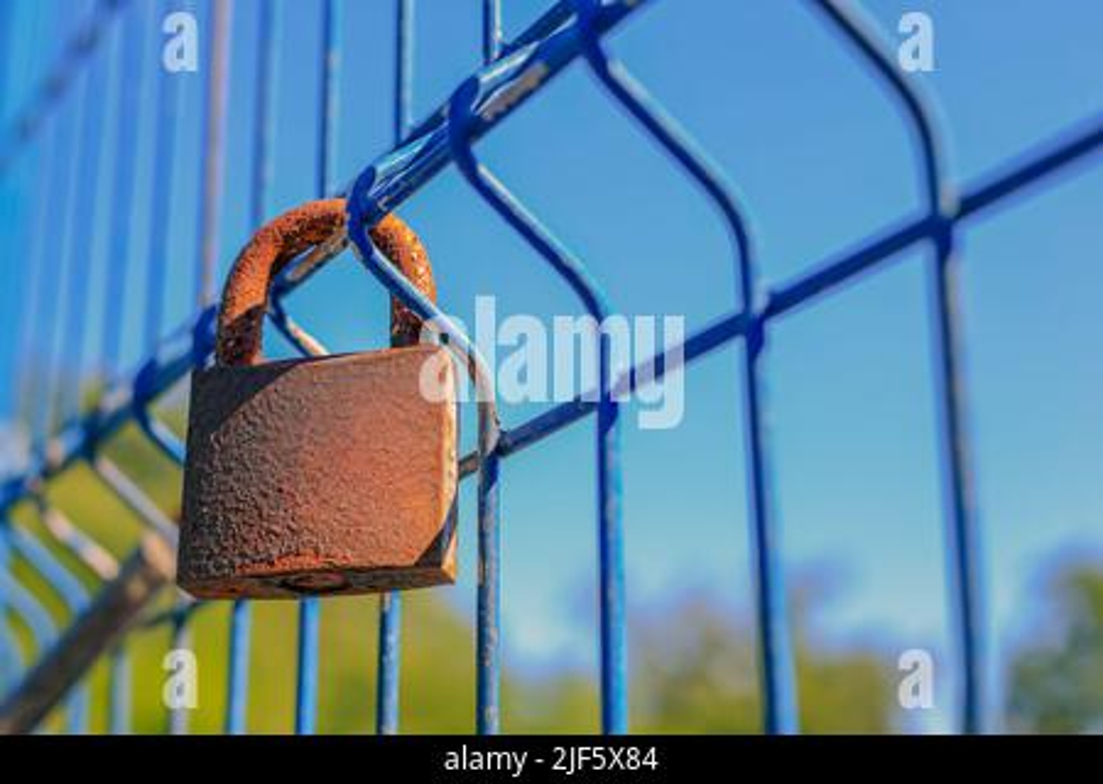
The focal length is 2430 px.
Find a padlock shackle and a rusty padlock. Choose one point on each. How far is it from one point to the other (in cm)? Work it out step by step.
Padlock shackle: at (292, 246), depth ≈ 48.1 cm
Rusty padlock: at (319, 444), depth ≈ 43.0 cm
Offset across the image ≈ 4.0 cm
Depth offset = 48.1 - 43.0 = 5.1 cm
Distance = sqrt(offset across the image^2 + depth offset^2) = sqrt(4.0^2 + 5.1^2) = 6.5 cm
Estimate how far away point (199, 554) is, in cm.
42.9
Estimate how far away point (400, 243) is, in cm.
46.3
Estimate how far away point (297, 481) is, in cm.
42.7
